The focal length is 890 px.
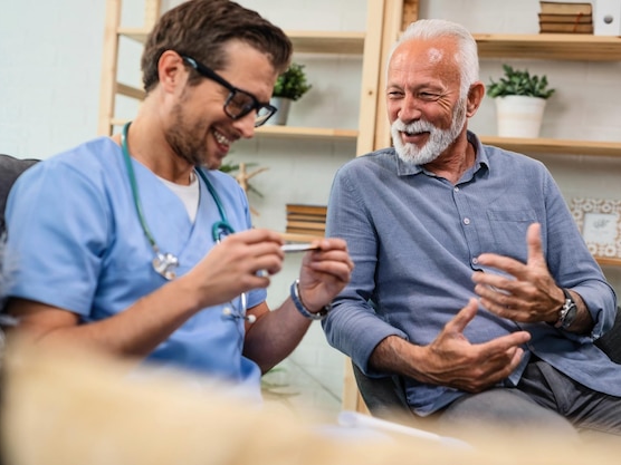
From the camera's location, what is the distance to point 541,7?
12.3 feet

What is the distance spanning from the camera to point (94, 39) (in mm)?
4604

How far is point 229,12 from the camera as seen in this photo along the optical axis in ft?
4.78

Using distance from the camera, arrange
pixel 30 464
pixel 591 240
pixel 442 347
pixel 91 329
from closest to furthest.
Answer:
pixel 30 464, pixel 91 329, pixel 442 347, pixel 591 240

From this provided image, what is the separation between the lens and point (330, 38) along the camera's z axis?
3920 mm

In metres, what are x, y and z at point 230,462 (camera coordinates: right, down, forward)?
(-0.04, 0.13, 0.49)

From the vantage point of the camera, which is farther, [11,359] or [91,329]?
[91,329]

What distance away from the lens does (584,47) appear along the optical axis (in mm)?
3685

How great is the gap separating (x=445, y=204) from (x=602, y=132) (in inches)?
81.8

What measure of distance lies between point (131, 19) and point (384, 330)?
3.09 metres

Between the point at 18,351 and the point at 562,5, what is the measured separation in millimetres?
3481

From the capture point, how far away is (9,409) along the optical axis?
0.57 metres

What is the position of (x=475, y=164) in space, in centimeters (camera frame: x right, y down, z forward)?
(41, -17, 221)

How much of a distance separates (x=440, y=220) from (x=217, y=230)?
28.8 inches

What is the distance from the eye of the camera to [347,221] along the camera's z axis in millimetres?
2070

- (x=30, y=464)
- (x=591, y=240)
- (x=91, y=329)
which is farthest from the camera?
(x=591, y=240)

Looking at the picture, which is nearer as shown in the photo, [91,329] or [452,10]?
[91,329]

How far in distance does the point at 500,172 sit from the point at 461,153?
0.11m

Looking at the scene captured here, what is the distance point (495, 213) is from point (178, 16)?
0.98 metres

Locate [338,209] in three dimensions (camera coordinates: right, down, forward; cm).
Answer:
(7, -6, 209)

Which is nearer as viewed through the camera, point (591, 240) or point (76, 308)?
point (76, 308)

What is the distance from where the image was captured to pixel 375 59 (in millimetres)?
3822

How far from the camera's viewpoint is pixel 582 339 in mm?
2041
